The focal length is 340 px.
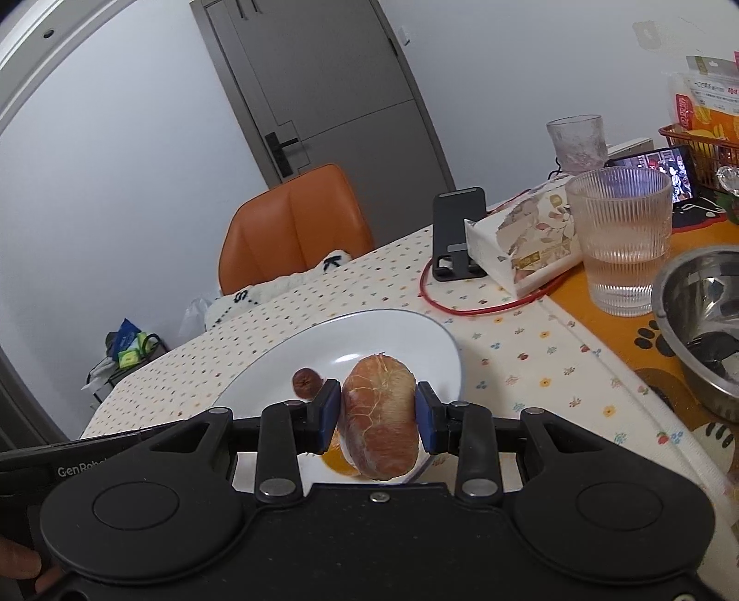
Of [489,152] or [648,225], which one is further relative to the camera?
[489,152]

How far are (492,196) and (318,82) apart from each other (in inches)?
39.01

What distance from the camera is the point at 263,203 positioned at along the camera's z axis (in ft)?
2.85

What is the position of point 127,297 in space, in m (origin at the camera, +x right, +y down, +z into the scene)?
(-1.481, -0.047, 1.627)

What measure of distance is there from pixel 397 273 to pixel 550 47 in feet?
2.39

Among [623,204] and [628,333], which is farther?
[628,333]

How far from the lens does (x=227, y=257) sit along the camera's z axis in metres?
0.87

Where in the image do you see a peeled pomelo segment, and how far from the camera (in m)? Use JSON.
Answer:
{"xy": [381, 416], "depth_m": 0.115}

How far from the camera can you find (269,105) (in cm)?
140.9

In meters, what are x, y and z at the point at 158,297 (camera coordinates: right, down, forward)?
(-1.261, -0.043, 1.671)

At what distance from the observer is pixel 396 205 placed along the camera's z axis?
5.702 ft

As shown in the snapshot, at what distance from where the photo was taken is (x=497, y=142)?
1111 millimetres

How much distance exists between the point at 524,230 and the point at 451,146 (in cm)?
144.5

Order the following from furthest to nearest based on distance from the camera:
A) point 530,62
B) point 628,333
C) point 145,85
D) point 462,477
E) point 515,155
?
point 145,85 → point 515,155 → point 530,62 → point 628,333 → point 462,477

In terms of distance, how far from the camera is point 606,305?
23.2 centimetres

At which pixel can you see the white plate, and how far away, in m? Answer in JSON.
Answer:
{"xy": [407, 333], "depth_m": 0.260}

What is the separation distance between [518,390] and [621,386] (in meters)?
0.07

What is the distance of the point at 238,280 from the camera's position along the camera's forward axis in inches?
34.28

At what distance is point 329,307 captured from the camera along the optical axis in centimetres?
42.9
